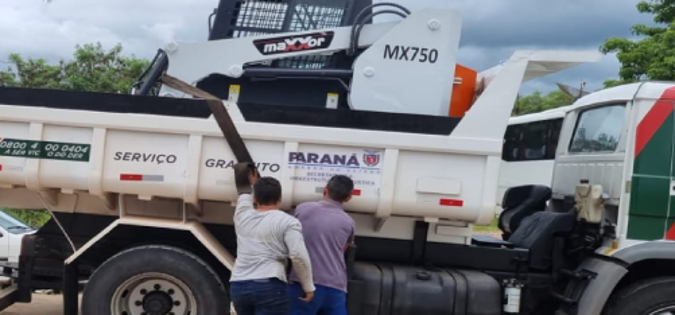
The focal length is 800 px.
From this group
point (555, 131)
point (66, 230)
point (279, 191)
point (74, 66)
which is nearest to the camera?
point (279, 191)

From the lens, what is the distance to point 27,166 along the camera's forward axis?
5846 mm

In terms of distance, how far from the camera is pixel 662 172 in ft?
18.8

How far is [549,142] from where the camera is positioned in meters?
10.3

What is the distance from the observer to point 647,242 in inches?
226

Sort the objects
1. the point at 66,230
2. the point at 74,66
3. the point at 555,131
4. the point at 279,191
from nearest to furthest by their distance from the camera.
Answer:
the point at 279,191 → the point at 66,230 → the point at 555,131 → the point at 74,66

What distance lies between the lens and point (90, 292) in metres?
5.83

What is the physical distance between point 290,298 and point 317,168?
100 cm

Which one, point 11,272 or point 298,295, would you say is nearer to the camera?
point 298,295

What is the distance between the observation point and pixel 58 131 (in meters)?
5.86

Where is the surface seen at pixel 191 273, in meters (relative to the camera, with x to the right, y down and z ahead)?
(-1.05, 0.84, 5.79)

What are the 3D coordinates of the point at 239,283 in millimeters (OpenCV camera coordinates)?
(-613, 786, 4989)

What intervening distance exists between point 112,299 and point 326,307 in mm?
1606

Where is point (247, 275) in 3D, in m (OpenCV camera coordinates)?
(-0.56, 0.73, 4.96)

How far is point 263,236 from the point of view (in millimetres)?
4968

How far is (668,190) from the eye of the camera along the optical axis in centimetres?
572

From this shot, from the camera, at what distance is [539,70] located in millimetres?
6582

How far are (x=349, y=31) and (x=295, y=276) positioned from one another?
2.27 metres

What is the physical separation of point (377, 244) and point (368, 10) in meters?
1.95

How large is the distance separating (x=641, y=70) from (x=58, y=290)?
13.4 meters

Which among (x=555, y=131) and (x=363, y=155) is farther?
(x=555, y=131)

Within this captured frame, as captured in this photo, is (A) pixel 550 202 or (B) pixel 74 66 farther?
(B) pixel 74 66

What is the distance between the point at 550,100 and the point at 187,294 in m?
30.9
